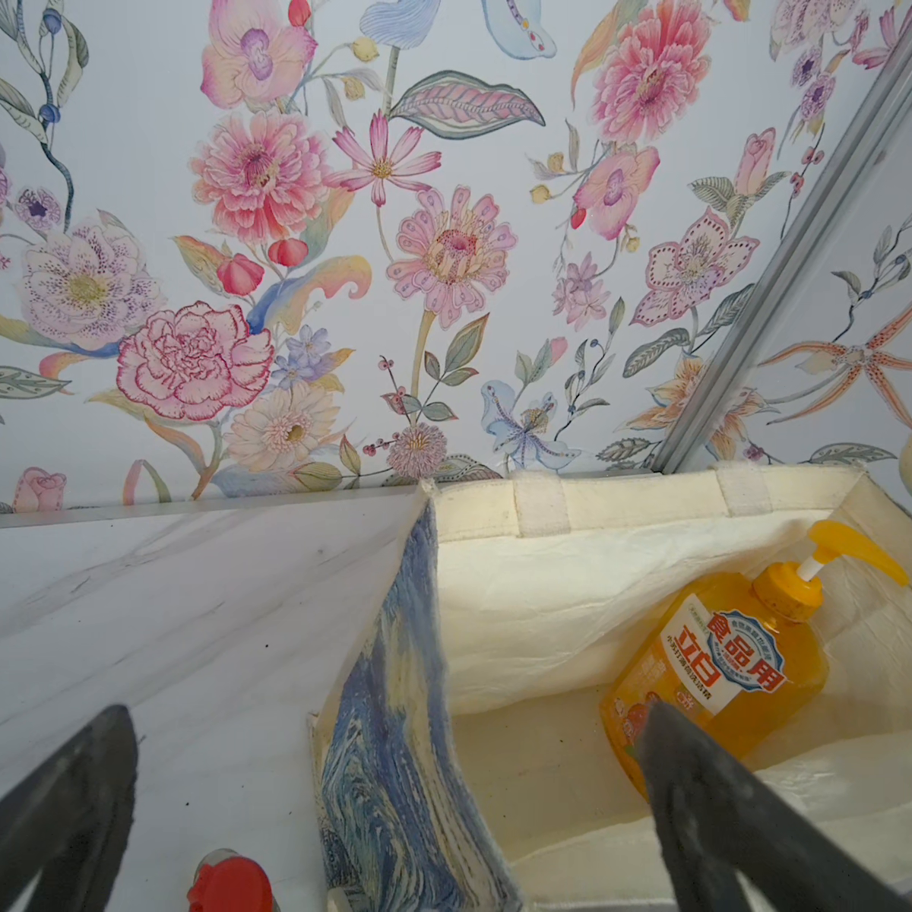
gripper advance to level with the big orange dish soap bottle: 7.5 inches.
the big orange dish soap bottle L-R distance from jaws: Right by 9.3 inches.
